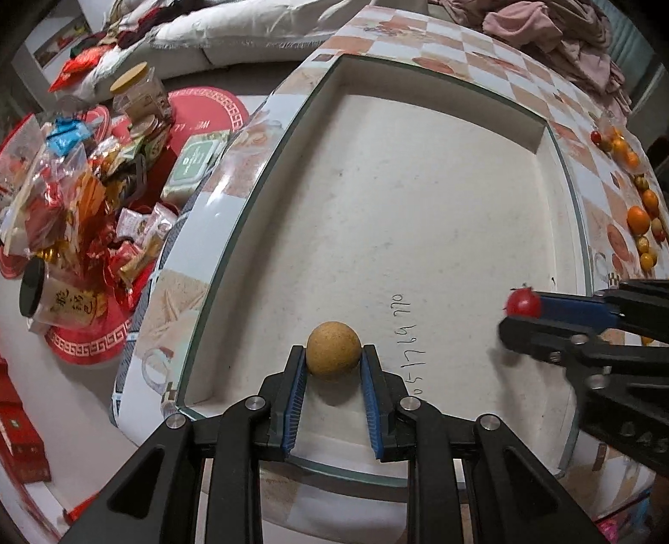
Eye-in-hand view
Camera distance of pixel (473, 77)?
I'd say 23.3 cm.
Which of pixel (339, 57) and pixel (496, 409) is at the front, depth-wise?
Pixel (496, 409).
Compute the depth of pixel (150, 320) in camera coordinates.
14.0 cm.
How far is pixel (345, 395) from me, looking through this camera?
Estimated at 12.2 cm.
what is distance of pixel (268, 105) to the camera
Looks like 20.5 cm.
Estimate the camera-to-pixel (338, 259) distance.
14.7 cm.
